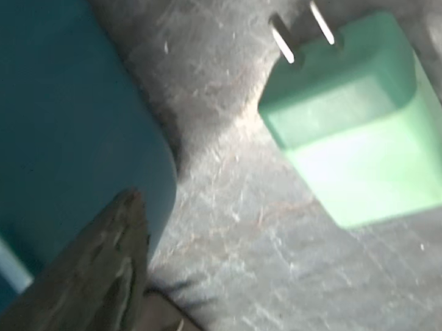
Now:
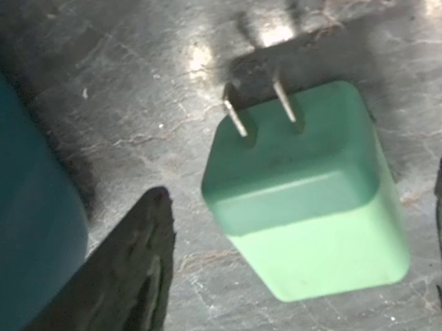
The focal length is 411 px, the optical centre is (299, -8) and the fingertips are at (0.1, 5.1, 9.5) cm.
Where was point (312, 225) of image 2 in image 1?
[355, 135]
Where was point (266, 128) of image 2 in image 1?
[311, 55]
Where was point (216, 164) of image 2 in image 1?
[268, 89]
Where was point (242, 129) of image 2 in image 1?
[291, 57]
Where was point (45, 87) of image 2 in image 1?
[135, 45]
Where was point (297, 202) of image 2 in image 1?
[338, 111]
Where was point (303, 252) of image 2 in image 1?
[353, 169]
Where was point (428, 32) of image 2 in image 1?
out of view
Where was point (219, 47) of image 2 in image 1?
out of view
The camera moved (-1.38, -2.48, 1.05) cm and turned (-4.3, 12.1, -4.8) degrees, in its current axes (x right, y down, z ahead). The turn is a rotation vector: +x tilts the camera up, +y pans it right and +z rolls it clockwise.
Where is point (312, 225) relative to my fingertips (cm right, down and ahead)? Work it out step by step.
Same point in image 1: (355, 135)
Lens distortion: small
With the camera's turn undone = (355, 135) rotated by (4.3, -12.1, 4.8) degrees = (257, 101)
Disparity in y = 101 − 225 = -124 px
Pixels from centre = 101 − (-8) = 109 px
Depth = (focal length × move down − pixels from centre × move ahead) / disparity = (411 × (-2.48) − 109 × 1.05) / (-124) = (-1019.28 − 114.45) / (-124) = -1133.73 / (-124) = 9.1 cm
Right of the camera ≈ 0.3 cm
Down from the camera ≈ 4.8 cm
Offset = (right, down, depth) − fingertips = (0.3, 4.8, 9.1) − (0.1, 5.1, 9.5) = (0.2, -0.3, -0.4) cm
Between the fingers? yes
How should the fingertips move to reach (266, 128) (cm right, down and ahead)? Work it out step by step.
Same point in image 1: (311, 55)
Lens distortion: small
With the camera's turn undone = (311, 55) rotated by (4.3, -12.1, 4.8) degrees = (220, 22)
Disparity in y = 22 − 128 = -106 px
Pixels from centre = 22 − (-8) = 30 px
Depth = (focal length × move down − pixels from centre × move ahead) / disparity = (411 × (-2.48) − 30 × 1.05) / (-106) = (-1019.28 − 31.5) / (-106) = -1050.78 / (-106) = 9.9 cm
Right of the camera ≈ -0.8 cm
Down from the camera ≈ 3.1 cm
Offset = (right, down, depth) − fingertips = (-0.8, 3.1, 9.9) − (0.1, 5.1, 9.5) = (-0.9, -2.0, 0.4) cm
Between the fingers? maybe
